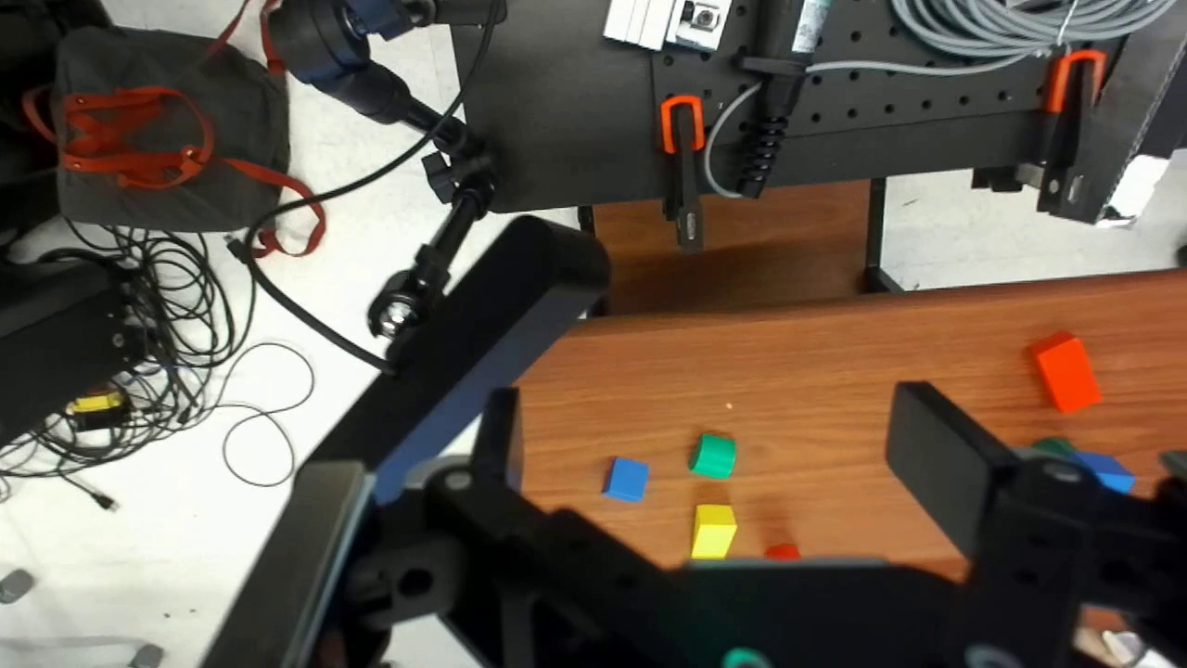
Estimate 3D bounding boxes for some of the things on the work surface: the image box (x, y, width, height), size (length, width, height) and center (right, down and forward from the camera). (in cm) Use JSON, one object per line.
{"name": "yellow block", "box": [691, 505, 46, 54], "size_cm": [5.7, 3.2, 1.6], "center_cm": [10.5, 17.9, 60.1]}

